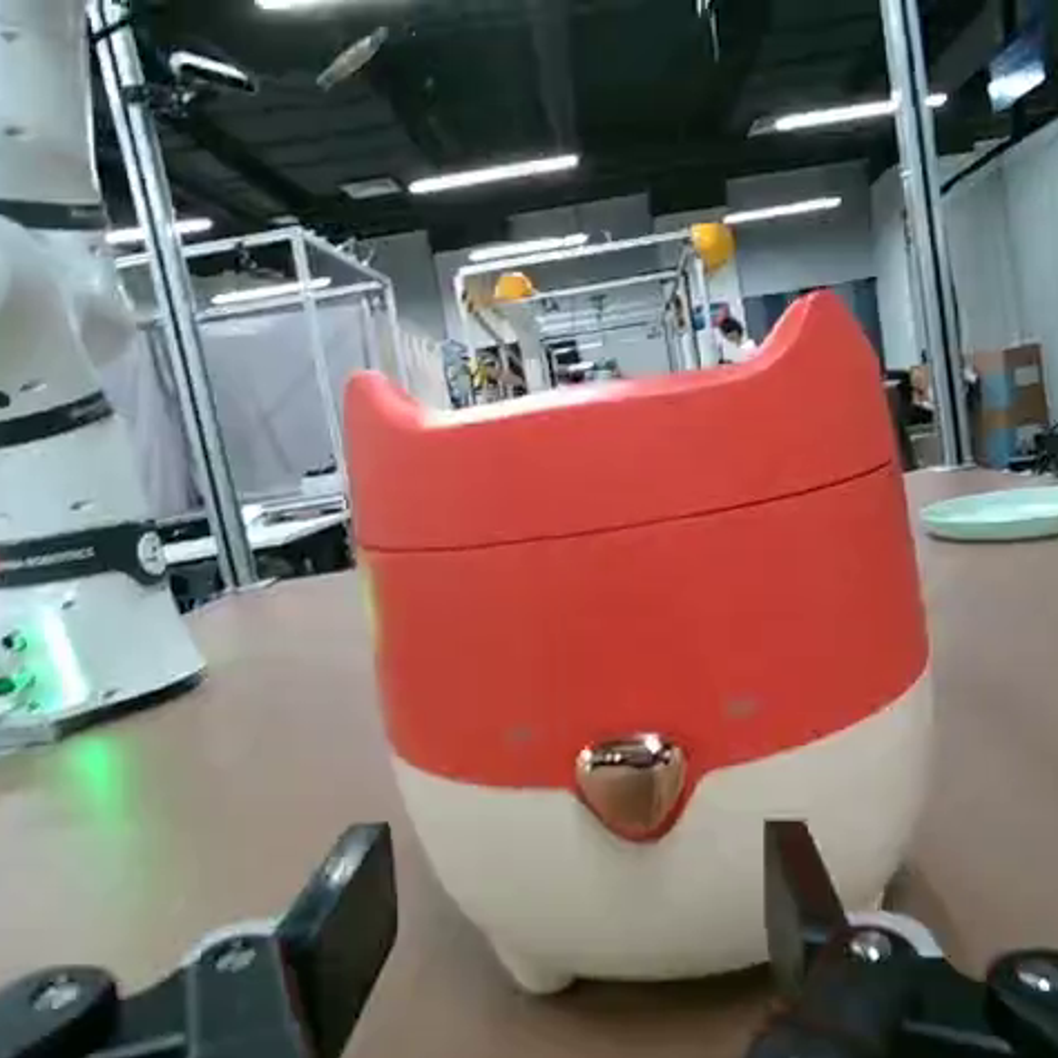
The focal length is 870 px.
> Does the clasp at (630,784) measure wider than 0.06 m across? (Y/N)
N
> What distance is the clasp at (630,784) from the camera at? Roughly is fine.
around 8 in
